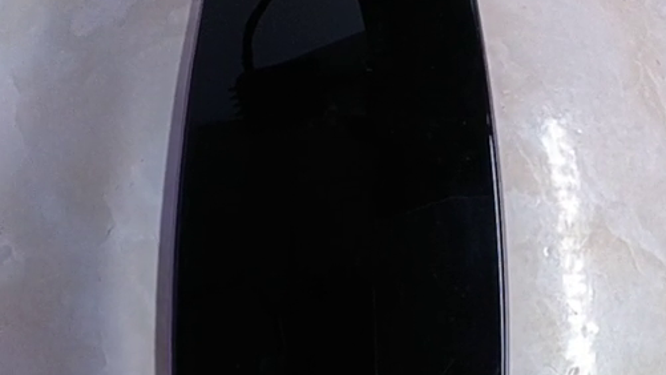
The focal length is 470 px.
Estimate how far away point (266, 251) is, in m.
0.099
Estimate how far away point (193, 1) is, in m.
0.117
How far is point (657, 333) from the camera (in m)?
0.100
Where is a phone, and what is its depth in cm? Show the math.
Location: (339, 334)
Endpoints: (177, 232), (500, 232)
Span in the image = 500 - 177 = 323 px
Real span ≈ 7.1 cm
Depth = focal length * real span / span in the image = 470 * 7.1 / 323 = 10.3 cm
